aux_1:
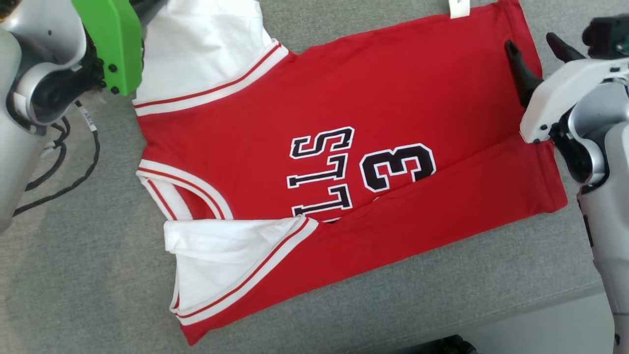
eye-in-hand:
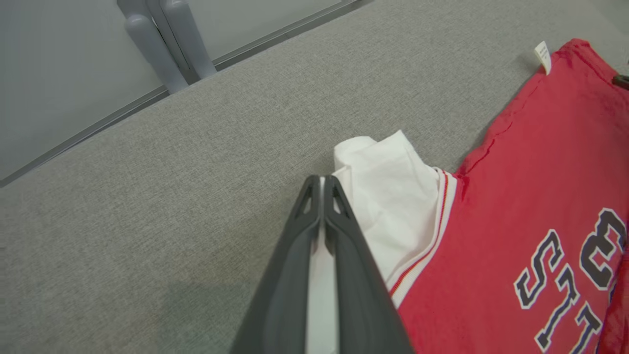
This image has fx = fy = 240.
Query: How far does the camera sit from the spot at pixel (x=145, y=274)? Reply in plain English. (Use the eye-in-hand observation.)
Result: The camera is separated from the spot at pixel (x=145, y=274) by 5.7 inches.
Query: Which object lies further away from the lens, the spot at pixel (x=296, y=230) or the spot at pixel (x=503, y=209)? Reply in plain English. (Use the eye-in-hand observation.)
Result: Between the spot at pixel (x=296, y=230) and the spot at pixel (x=503, y=209), the one lying at greater depth is the spot at pixel (x=503, y=209).
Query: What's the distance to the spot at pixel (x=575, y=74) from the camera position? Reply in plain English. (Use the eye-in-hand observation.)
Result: The depth of the spot at pixel (x=575, y=74) is 10.2 inches.
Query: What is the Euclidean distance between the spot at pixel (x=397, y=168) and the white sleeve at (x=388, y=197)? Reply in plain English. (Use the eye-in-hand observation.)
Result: Measured in 3D, the distance from the spot at pixel (x=397, y=168) to the white sleeve at (x=388, y=197) is 0.8 inches.
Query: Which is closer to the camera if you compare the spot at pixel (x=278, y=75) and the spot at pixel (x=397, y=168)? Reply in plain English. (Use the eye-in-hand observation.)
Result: The spot at pixel (x=278, y=75) and the spot at pixel (x=397, y=168) differ in depth, and the closer of them is the spot at pixel (x=397, y=168).
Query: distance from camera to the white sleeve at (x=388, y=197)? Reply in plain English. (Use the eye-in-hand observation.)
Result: From where the picture was taken, the white sleeve at (x=388, y=197) is about 6.6 inches away.
